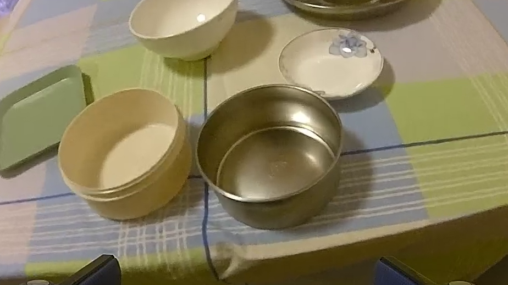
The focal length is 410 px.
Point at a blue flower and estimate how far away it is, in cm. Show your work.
Position in the image: (348, 45)
Opposite edges: (329, 46), (366, 44)
Size in pixels = √((366 − 329)² + (46 − 44)²) = 37 px
Real size ≈ 3.9 cm
Depth = focal length × real size ÷ size in pixels = 410 × 3.9 ÷ 37 = 43.2 cm
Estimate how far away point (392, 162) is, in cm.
32.6
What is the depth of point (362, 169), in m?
0.328
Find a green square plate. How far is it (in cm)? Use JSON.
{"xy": [41, 117], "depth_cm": 44.9}
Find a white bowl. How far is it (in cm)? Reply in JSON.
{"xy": [183, 16], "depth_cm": 46.5}
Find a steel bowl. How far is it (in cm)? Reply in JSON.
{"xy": [268, 156], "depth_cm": 35.2}
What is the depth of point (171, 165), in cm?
32.3
